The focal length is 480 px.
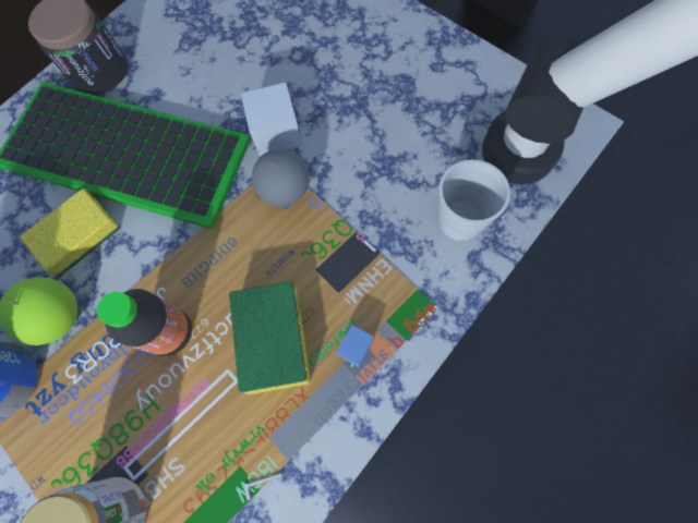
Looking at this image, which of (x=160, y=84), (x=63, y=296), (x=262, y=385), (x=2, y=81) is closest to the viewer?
(x=262, y=385)

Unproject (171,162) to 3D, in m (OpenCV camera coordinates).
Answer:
(-0.220, -0.122, 0.593)

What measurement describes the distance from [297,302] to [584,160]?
392 millimetres

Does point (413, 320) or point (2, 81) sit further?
point (2, 81)

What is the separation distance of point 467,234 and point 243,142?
0.297 metres

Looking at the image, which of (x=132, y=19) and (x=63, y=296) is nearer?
(x=63, y=296)

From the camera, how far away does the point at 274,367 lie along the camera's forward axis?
0.484 m

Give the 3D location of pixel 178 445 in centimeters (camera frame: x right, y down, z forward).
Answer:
(-17.9, 19.3, 50.2)

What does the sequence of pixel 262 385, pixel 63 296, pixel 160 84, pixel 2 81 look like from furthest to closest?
pixel 2 81
pixel 160 84
pixel 63 296
pixel 262 385

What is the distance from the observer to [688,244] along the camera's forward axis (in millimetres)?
1305

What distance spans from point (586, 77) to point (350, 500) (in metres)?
1.047

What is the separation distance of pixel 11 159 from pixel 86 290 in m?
0.203

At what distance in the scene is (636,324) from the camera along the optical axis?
1.243m

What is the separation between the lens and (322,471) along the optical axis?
49.1 cm

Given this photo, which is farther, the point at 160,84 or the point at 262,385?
the point at 160,84

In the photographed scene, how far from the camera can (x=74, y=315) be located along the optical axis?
1.728 ft

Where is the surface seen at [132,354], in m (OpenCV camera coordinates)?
(-0.242, 0.104, 0.534)

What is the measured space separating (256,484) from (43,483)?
22.4 centimetres

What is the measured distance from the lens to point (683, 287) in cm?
126.9

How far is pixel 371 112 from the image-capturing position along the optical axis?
623mm

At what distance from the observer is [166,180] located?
0.582 m

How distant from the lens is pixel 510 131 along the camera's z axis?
54.0 cm

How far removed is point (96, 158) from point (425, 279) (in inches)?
17.01
